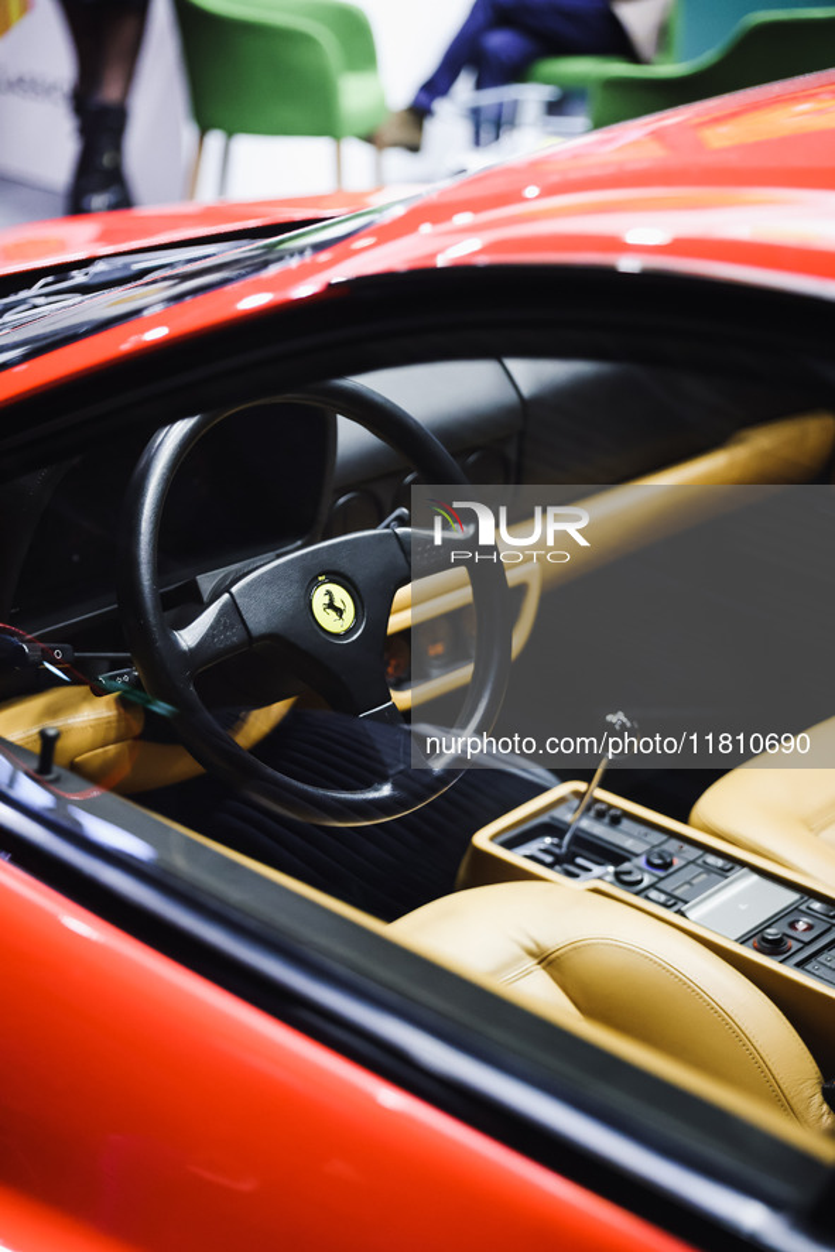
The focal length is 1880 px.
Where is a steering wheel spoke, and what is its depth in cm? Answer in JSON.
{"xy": [212, 635], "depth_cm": 139.8}
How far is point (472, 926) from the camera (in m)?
1.32
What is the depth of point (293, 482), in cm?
161.5
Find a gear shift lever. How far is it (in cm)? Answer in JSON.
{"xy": [598, 776], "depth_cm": 160.6}
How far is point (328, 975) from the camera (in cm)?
109.9
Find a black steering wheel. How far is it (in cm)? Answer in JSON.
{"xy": [307, 622], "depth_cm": 145.4}
